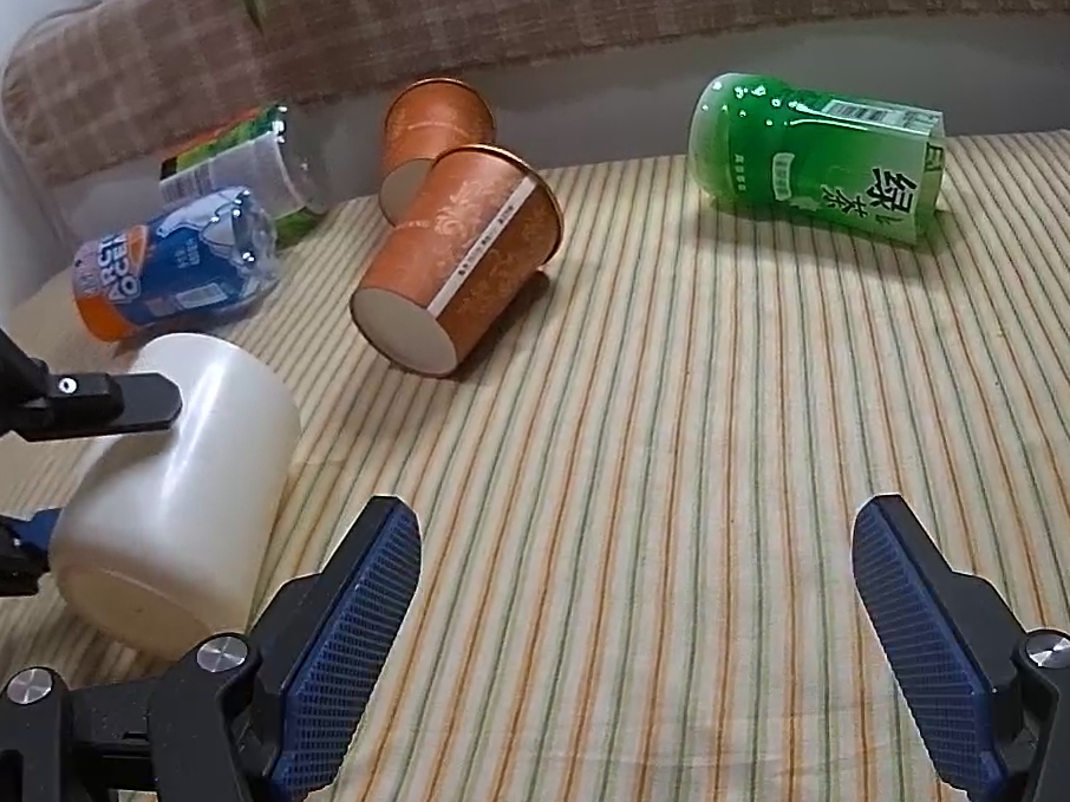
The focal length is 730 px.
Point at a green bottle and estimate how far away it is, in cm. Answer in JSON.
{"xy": [843, 160], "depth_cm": 30.8}
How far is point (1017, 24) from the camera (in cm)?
39.9
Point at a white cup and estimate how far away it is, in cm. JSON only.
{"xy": [162, 533], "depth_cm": 17.0}
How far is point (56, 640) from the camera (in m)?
0.20
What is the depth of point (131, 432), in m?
0.17
